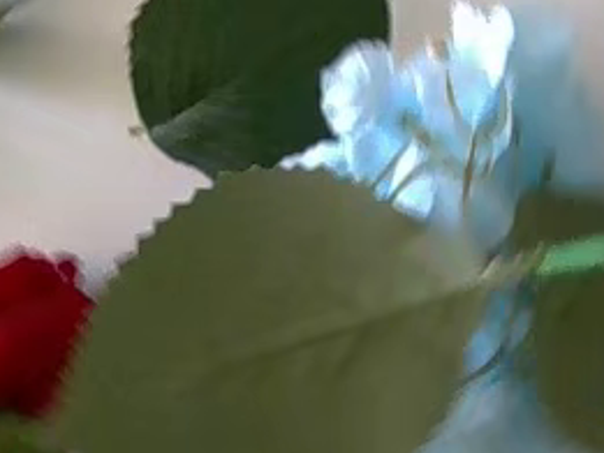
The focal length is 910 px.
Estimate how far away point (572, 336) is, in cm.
25.9
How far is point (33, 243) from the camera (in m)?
0.360
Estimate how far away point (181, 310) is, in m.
0.232
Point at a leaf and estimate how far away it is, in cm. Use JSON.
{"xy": [258, 338], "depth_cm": 23.3}
